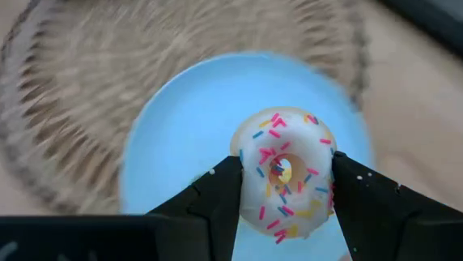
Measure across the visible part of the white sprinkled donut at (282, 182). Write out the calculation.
Actual size ≈ 4.8 cm
Opposite edges: (278, 107), (295, 237)
Size in pixels = √((295 - 278)² + (237 - 107)²) = 131 px
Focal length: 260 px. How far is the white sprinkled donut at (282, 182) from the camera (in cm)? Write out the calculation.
Depth = focal length · actual size / size in pixels = 260 · 4.8 / 131 = 9.5 cm
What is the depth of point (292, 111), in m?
0.103
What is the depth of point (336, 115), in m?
0.212
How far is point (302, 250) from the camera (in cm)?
17.1
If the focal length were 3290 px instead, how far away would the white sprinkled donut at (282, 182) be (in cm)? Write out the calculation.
Depth = focal length · actual size / size in pixels = 3290 · 4.8 / 131 = 120.5 cm
